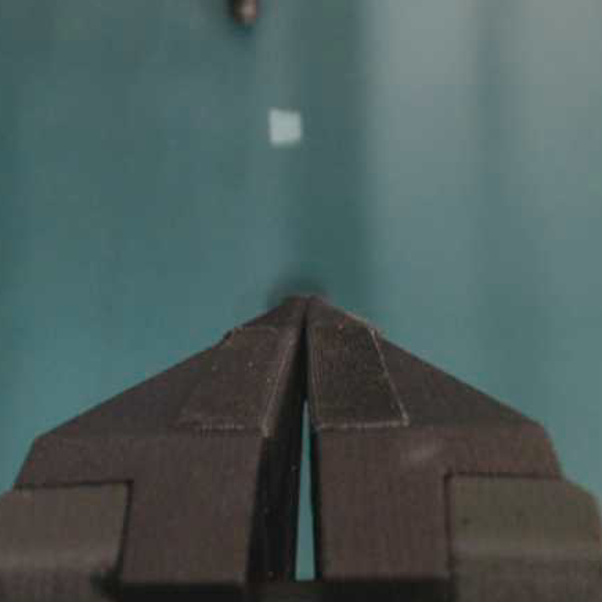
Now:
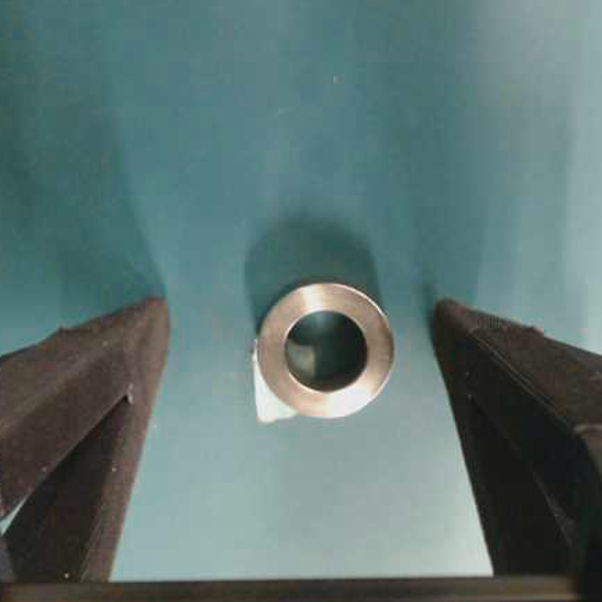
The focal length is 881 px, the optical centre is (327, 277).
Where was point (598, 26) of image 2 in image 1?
[430, 145]
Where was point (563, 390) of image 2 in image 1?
on the gripper
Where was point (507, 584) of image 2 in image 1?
on the gripper
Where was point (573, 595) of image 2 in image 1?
on the gripper
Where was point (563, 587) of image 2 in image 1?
on the gripper
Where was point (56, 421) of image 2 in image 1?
on the gripper
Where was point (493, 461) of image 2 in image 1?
on the gripper
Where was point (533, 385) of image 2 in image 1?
on the gripper
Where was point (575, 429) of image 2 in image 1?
on the gripper
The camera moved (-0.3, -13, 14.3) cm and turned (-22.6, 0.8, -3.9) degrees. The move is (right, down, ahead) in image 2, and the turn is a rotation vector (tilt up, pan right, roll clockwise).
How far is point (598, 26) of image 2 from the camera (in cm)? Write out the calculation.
Same point in image 1: (430, 145)
Lens distortion: small
Corrected for the turn = (430, 145) rotated by (22.6, -0.8, 3.9) degrees = (455, -245)
Parallax in y = -245 - 26 = -271 px
Pixels from centre = -245 - 277 = -522 px
Depth = (focal length * move down - pixels from centre * move ahead) / parallax = (881 * (-13) - (-522) * 14.3) / (-271) = (-11453 - (-7464.6)) / (-271) = -3988.4 / (-271) = 14.7 cm
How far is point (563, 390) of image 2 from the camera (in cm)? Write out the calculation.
Same point in image 1: it moves with the camera, so can't triangulate
Depth: about 11.0 cm
